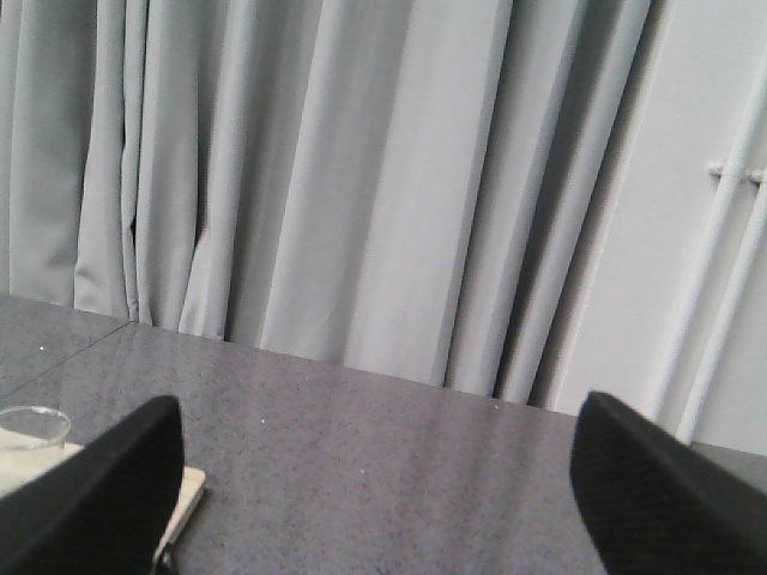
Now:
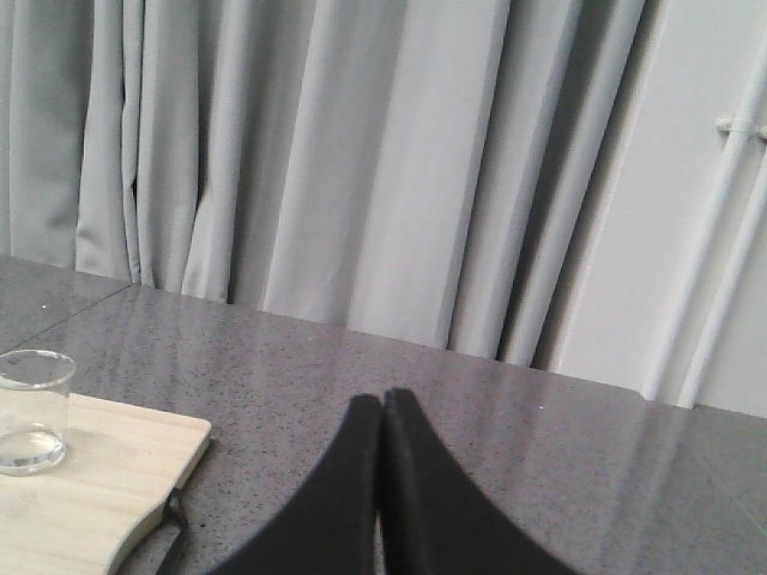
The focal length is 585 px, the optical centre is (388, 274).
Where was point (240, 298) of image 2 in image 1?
[237, 335]
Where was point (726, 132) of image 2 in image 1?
[718, 175]
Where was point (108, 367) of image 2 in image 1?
[104, 412]
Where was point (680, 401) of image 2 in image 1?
[677, 439]
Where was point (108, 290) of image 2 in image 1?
[106, 329]
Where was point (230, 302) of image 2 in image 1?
[227, 339]
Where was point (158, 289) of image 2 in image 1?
[156, 327]
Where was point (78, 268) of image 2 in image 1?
[76, 307]
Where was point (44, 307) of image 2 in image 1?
[42, 348]
